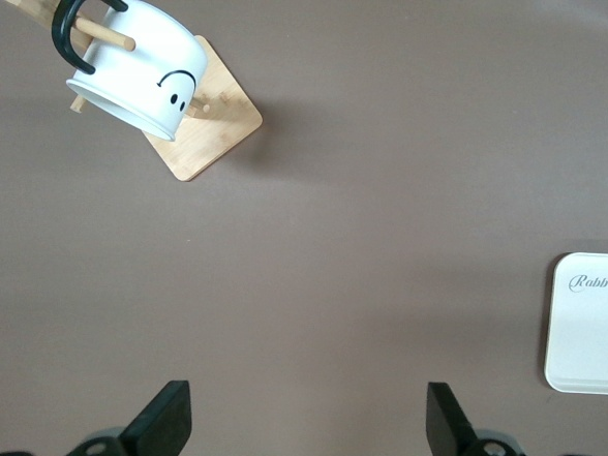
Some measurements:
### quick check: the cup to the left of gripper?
Yes

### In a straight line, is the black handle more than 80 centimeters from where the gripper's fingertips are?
No

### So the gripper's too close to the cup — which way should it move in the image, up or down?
Down

